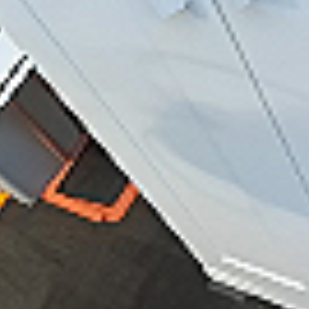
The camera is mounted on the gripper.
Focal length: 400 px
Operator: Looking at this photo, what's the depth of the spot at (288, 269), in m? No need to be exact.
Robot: Its depth is about 0.89 m.
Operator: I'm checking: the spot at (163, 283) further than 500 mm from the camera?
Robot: Yes
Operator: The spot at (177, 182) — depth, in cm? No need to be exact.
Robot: About 80 cm from the camera.
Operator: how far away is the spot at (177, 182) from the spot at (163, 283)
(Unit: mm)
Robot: Looks like 580 mm.
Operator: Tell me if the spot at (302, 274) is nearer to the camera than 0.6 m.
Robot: No
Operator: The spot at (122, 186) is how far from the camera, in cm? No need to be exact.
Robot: Roughly 160 cm from the viewpoint.
